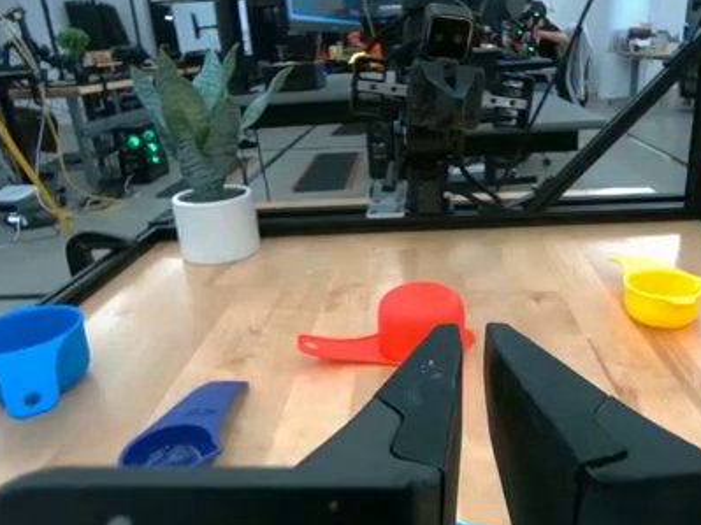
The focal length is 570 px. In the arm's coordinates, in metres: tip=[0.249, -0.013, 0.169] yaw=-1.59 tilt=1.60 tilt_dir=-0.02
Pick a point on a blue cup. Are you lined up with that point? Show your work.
Blue cup: pixel (20, 371)
Spot straight below the gripper: below the image
Error right in the image ≈ -0.303 m
Error up in the image ≈ 0.256 m
Image right, in the arm's axes = (cos(yaw), sin(yaw)) = (cos(-1.59), sin(-1.59)) = (-0.019, -1.000)
Image up, in the arm's axes = (-sin(yaw), cos(yaw)) = (1.000, -0.019)
Move = error right · image right + error up · image up = -0.303 · (-0.019, -1.000) + 0.256 · (1.000, -0.019) = (0.262, 0.298) m
New position = tip + move = (0.249, -0.013) + (0.262, 0.298) = (0.511, 0.285) m
Distance to move = √(0.262² + 0.298²) = 0.397 m
Lined up (within 0.02 m)? 0.397 ≥ 0.02, so no
